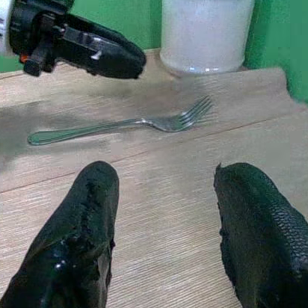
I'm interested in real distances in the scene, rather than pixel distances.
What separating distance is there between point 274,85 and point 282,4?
86mm

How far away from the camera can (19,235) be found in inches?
8.66

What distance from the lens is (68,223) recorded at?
0.211 ft

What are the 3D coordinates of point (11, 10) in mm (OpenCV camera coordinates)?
(-100, -100, 208)

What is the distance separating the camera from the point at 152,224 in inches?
8.85

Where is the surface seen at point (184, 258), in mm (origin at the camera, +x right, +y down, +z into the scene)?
(20, 71, 205)

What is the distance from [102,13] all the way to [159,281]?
0.342 metres

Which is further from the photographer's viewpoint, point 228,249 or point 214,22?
point 214,22

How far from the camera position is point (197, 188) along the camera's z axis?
25.0cm

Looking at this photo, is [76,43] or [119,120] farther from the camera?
[119,120]

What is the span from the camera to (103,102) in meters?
0.335

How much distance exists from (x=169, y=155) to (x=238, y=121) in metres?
0.088

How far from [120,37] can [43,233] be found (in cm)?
21.3

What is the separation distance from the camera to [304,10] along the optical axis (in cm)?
30.7

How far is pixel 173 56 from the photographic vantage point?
14.74 inches

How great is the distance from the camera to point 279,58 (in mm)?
351

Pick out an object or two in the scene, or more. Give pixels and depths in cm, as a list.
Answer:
- fork [131,125]: 31.2 cm
